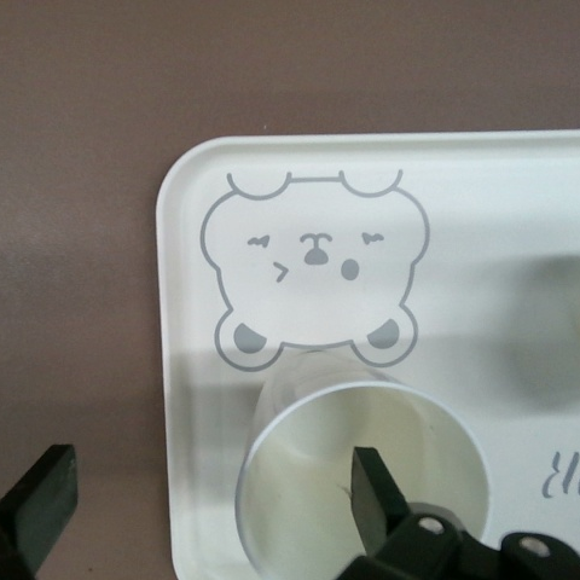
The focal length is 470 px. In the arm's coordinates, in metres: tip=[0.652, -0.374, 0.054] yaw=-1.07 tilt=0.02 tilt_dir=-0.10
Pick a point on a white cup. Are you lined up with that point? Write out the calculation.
White cup: at (326, 405)
Going straight down, the gripper lands at: (220, 419)
Gap right in the picture ~ 0.049 m
Gap up in the picture ~ 0.007 m
Picture right, in the arm's axes = (cos(yaw), sin(yaw)) = (cos(-1.07), sin(-1.07)) = (0.480, -0.877)
Picture up, in the arm's axes = (-sin(yaw), cos(yaw)) = (0.877, 0.480)
Move = gap right * picture right + gap up * picture up = 0.049 * (0.480, -0.877) + 0.007 * (0.877, 0.480) = (0.030, -0.040) m
Target = tip + move = (0.652, -0.374) + (0.030, -0.040) = (0.682, -0.414) m
Distance to move = sqrt(0.030**2 + (-0.040)**2) = 0.050 m
Lined up (within 0.02 m)? 0.050 >= 0.02, so no
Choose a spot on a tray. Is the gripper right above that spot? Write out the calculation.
Tray: at (493, 232)
Going straight down, the gripper lands at: (220, 419)
Gap right in the picture ~ 0.127 m
Gap up in the picture ~ 0.086 m
Picture right, in the arm's axes = (cos(yaw), sin(yaw)) = (cos(-1.07), sin(-1.07)) = (0.480, -0.877)
Picture up, in the arm's axes = (-sin(yaw), cos(yaw)) = (0.877, 0.480)
Move = gap right * picture right + gap up * picture up = 0.127 * (0.480, -0.877) + 0.086 * (0.877, 0.480) = (0.136, -0.070) m
Target = tip + move = (0.652, -0.374) + (0.136, -0.070) = (0.788, -0.444) m
Distance to move = sqrt(0.136**2 + (-0.070)**2) = 0.153 m
Lined up (within 0.02 m)? 0.153 >= 0.02, so no
